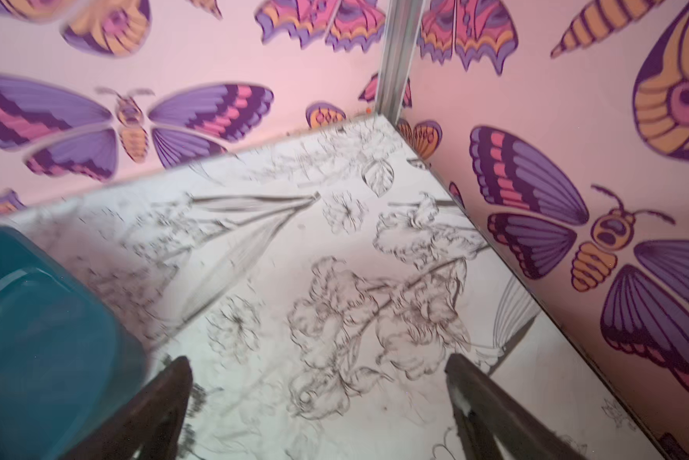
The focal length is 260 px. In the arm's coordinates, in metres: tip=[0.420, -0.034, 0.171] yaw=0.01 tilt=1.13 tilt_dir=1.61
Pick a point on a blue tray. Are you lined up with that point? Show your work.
Blue tray: pixel (33, 336)
Going straight down, the gripper lands at: (331, 413)
Gap right in the image ≈ -0.298 m
Gap up in the image ≈ 0.057 m
Image right, in the arm's axes = (cos(yaw), sin(yaw)) = (cos(0.01), sin(0.01)) = (1.000, 0.010)
Image up, in the arm's axes = (-sin(yaw), cos(yaw)) = (-0.010, 1.000)
Move = gap right * image right + gap up * image up = -0.298 * (1.000, 0.010) + 0.057 * (-0.010, 1.000) = (-0.299, 0.054) m
Target = tip + move = (0.420, -0.034) + (-0.299, 0.054) = (0.121, 0.020) m
Distance to move = sqrt((-0.299)^2 + 0.054^2) = 0.304 m
Lined up (within 0.02 m)? 0.304 >= 0.02, so no
